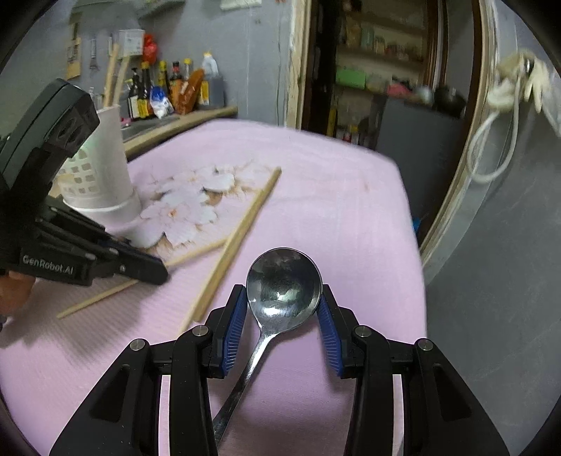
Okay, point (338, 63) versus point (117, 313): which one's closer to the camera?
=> point (117, 313)
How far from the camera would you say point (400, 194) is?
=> 0.268 m
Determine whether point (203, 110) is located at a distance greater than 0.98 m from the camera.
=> no
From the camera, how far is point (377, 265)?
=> 0.164 m
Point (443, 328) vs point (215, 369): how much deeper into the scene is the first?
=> 0.547 m
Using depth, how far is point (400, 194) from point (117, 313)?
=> 0.350 m
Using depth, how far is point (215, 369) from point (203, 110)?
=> 0.882 m
